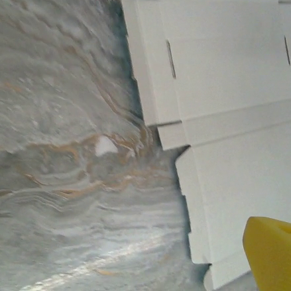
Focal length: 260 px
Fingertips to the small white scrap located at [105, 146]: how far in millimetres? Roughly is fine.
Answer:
147 mm
